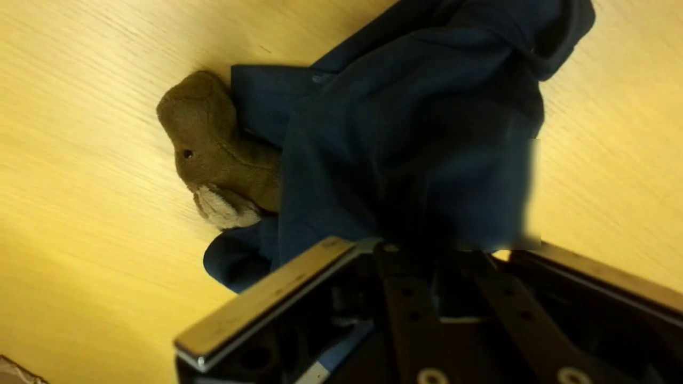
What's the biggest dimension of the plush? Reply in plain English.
In the real world, the longest dimension of the plush is about 10.2 centimetres.
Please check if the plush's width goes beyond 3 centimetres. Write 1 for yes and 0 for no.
1
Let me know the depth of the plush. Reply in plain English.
The depth at the plush is 25.0 centimetres.
